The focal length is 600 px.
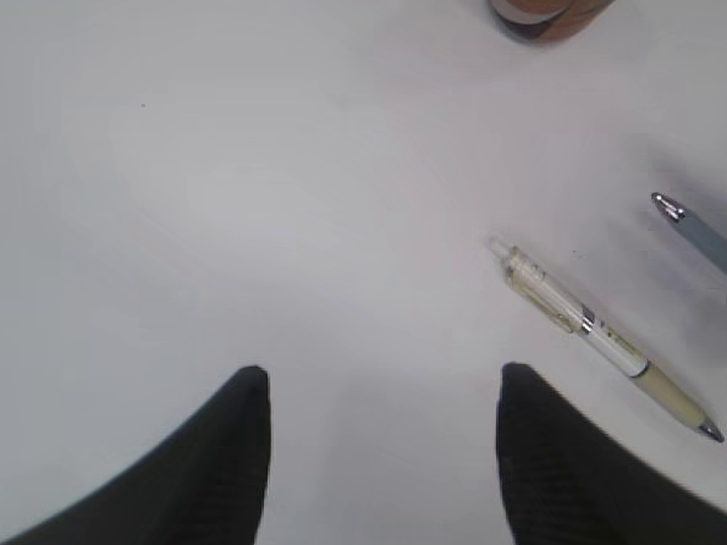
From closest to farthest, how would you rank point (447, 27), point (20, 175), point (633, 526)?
point (633, 526)
point (20, 175)
point (447, 27)

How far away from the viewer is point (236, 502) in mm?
97

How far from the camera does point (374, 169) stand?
283 mm

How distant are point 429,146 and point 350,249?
0.207ft

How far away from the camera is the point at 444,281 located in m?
0.29

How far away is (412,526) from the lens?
28.2 cm

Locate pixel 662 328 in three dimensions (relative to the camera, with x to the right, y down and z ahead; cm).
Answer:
(14.7, 2.7, 29.7)

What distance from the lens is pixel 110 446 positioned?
26.9cm

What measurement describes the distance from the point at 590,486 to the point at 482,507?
0.23m

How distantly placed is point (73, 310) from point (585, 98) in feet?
0.85

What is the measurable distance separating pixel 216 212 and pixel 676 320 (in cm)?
22.8

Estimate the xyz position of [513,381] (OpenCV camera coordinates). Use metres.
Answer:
(0.027, 0.020, 0.109)

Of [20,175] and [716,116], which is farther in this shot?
[716,116]

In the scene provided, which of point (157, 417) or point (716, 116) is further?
point (716, 116)

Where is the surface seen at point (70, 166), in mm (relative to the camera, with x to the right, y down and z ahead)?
(-130, -47, 269)

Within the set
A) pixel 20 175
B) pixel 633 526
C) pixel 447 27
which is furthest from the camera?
pixel 447 27

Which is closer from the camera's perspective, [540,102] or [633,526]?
[633,526]

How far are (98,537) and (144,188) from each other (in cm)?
22.6

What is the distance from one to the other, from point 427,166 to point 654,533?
0.765ft

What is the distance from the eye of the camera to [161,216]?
27.3 cm

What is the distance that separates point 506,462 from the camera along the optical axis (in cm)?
11.4

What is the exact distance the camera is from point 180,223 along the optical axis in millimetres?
274

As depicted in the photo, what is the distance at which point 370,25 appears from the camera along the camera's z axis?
28.4 cm
